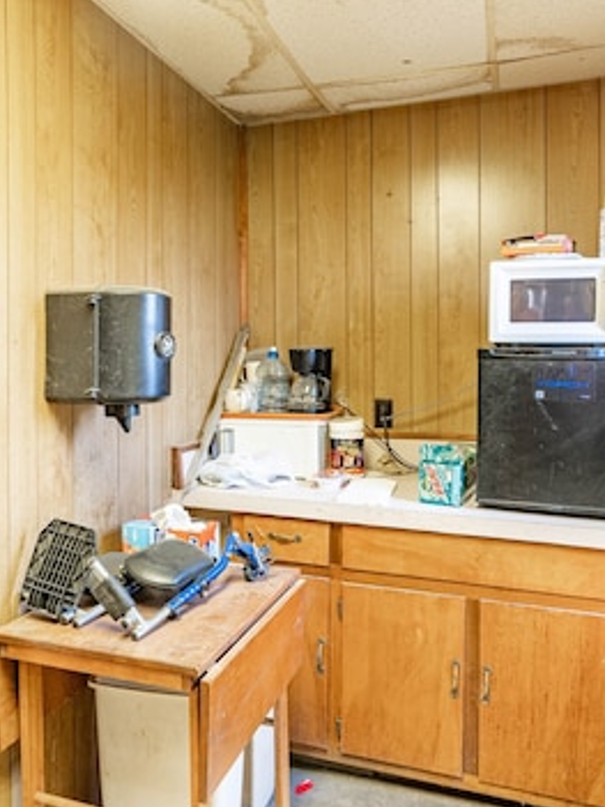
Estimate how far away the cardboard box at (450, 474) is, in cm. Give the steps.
Edges: (446, 441), (446, 506)
Real span ≈ 21.3 cm
Span in the image = 506 - 441 = 65 px
Focal length ≈ 650 px
Distance from the camera = focal length * real span / span in the image = 650 * 21.3 / 65 = 213.0 cm
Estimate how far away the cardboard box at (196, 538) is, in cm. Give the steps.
Edges: (165, 535), (220, 538)
Real span ≈ 16.7 cm
Span in the image = sqrt((220 - 165)^2 + (538 - 535)^2) = 55 px
Distance from the camera = focal length * real span / span in the image = 650 * 16.7 / 55 = 197.4 cm
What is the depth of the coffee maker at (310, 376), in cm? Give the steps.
Edges: (310, 347), (310, 412)
Real span ≈ 27.9 cm
Span in the image = 412 - 347 = 65 px
Distance from the camera = focal length * real span / span in the image = 650 * 27.9 / 65 = 279.0 cm
